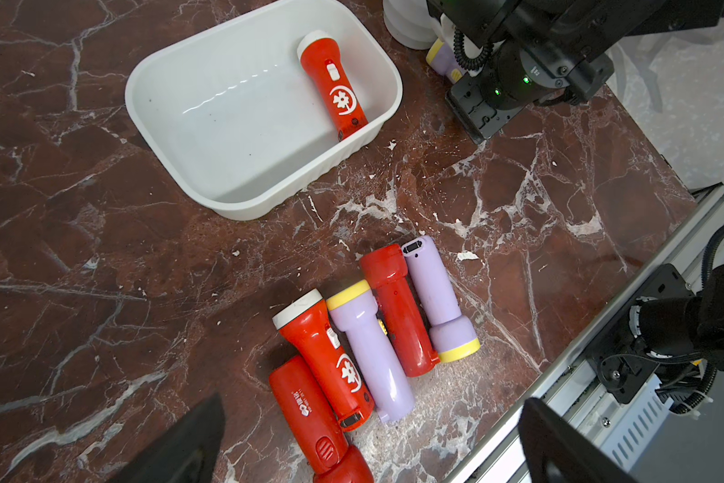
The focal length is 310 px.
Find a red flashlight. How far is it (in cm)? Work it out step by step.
Pixel: (382, 265)
Edge pixels: (384, 318), (417, 306)
Size in the image = √((417 − 384)² + (318 − 306)²) = 35 px
Physical size ≈ 3.4 cm
Distance from the camera = focal length × physical size / size in the image = 310 × 3.4 / 35 = 30.1 cm
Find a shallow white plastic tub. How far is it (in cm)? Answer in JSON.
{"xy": [224, 105], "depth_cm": 34.4}
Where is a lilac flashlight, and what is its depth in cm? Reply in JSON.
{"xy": [452, 333], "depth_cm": 29.9}
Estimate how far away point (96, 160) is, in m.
0.30
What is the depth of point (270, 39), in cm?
34.3
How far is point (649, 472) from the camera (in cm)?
34.9
